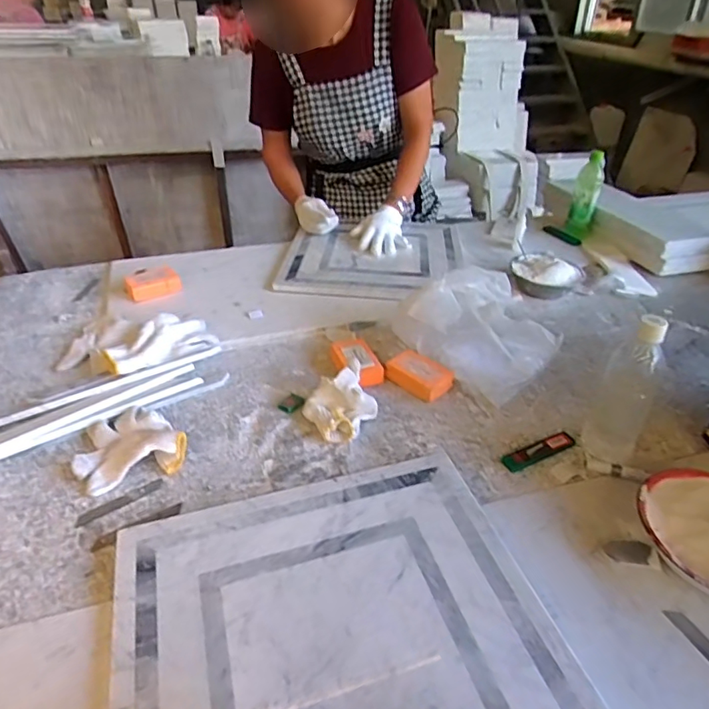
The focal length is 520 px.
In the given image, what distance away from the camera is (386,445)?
0.707 meters

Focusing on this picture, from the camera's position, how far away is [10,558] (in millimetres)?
560

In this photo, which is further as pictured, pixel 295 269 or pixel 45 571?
pixel 295 269

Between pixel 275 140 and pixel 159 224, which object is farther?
pixel 159 224

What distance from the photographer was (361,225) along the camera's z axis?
1215mm

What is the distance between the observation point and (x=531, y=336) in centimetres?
85.6

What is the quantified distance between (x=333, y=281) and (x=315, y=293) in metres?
0.075

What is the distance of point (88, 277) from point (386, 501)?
840 millimetres

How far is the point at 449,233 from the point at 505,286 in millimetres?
440

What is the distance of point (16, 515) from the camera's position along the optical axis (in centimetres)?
60.5

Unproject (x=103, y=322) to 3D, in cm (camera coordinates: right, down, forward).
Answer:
(-43.9, -5.6, 90.2)

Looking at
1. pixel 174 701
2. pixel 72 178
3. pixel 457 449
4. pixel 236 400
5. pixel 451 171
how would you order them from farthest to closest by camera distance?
pixel 451 171 → pixel 72 178 → pixel 236 400 → pixel 457 449 → pixel 174 701

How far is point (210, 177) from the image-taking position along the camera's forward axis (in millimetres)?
1888

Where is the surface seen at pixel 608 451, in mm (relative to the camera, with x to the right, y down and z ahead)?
(334, 128, 679)

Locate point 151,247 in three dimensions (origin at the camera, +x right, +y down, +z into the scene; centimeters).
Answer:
(-77.9, -41.3, 198.4)

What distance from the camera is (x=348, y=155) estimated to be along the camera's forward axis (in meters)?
1.269

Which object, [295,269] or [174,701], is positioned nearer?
[174,701]

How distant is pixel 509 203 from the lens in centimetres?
213.1

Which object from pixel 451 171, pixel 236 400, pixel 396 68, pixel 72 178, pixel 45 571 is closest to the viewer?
pixel 45 571

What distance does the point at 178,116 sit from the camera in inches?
66.44

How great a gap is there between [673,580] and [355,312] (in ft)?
2.017

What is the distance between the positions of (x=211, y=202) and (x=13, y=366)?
126.4 cm

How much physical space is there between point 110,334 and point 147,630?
1.746ft
